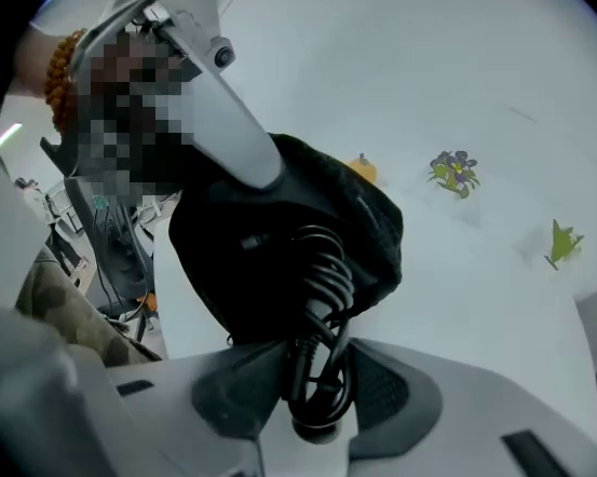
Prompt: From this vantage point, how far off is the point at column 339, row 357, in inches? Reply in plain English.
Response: From the lens, the point at column 339, row 357 is about 2.5 in away.

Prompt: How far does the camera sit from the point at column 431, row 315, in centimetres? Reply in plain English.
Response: The point at column 431, row 315 lies at roughly 12.8 cm from the camera.

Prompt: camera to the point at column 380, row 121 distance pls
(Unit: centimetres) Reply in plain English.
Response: The range from the camera to the point at column 380, row 121 is 40.7 cm.

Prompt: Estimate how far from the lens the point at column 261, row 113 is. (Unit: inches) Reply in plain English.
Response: From the viewpoint of this photo, the point at column 261, row 113 is 33.9 in away.

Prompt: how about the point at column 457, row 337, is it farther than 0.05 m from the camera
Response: Yep.

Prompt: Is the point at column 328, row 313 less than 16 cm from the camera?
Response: Yep.

